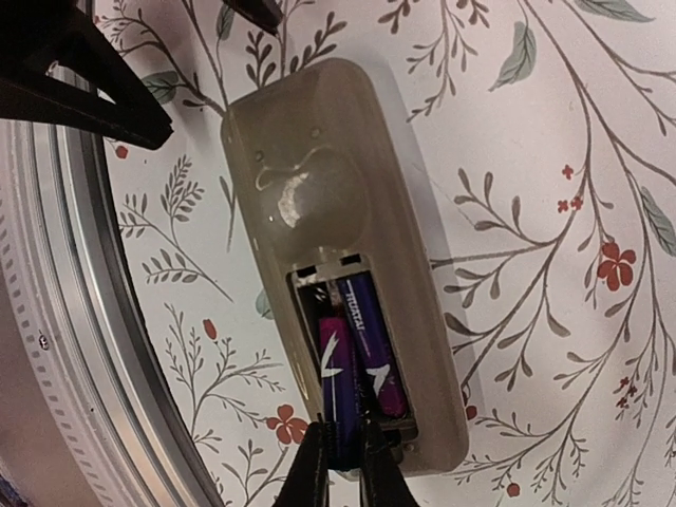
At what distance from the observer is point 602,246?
0.091m

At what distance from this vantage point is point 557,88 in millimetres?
88

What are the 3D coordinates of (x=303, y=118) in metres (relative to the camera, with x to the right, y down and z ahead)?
(-0.009, -0.035, 0.091)

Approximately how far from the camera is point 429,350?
93 millimetres

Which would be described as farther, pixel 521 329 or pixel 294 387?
pixel 294 387

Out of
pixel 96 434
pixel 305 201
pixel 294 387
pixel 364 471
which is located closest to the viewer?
pixel 364 471

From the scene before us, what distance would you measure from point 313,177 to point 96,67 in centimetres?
10.3

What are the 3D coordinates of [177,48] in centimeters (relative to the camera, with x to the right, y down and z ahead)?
(-6.6, -8.4, 12.2)

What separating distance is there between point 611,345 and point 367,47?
0.415 ft

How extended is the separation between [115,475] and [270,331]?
0.597 feet

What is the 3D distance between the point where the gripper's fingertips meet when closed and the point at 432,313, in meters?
0.043

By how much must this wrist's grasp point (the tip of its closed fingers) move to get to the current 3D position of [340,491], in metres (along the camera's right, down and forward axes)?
(-0.001, 0.049, 0.035)

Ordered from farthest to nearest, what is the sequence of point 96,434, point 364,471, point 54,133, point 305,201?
point 96,434 → point 54,133 → point 305,201 → point 364,471

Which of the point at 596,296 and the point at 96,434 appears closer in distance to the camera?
the point at 596,296

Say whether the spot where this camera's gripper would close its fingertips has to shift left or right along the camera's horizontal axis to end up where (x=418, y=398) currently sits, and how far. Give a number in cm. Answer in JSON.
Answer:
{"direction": "right", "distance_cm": 2.1}

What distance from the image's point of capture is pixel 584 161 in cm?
8.9

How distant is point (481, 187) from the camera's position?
10.0cm

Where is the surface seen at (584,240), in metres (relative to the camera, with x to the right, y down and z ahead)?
(0.075, -0.003, 0.092)

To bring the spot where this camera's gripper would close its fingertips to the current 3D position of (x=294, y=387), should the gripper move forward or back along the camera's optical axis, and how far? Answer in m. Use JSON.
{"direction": "forward", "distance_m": 0.033}

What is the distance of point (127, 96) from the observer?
10.8cm

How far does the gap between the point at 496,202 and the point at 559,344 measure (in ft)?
0.166

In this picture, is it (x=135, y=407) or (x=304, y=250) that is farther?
(x=135, y=407)

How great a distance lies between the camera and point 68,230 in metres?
0.156

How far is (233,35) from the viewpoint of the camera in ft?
0.376

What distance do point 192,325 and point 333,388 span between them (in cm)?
7.3

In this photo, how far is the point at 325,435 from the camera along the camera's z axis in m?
0.086

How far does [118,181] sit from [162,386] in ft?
0.341
